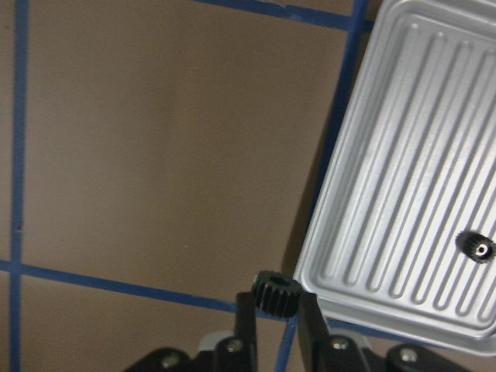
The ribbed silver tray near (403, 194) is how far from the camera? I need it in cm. about 28.1 centimeters
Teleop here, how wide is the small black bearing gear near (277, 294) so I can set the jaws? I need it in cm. about 2.0 centimeters
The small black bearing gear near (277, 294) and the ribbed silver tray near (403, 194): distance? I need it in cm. about 17.6 centimeters
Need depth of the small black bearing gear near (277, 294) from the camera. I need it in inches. about 5.8 inches
